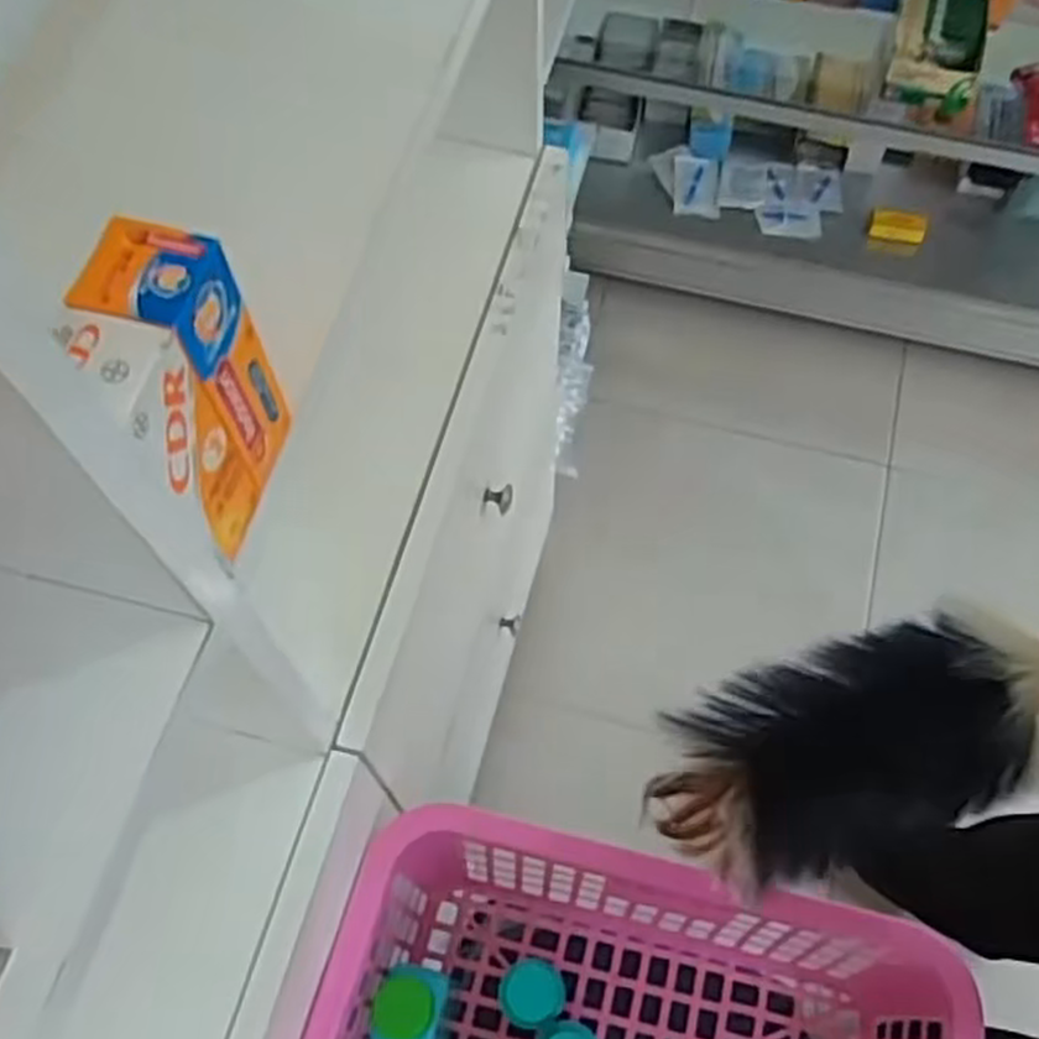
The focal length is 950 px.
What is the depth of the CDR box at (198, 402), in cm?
34.1
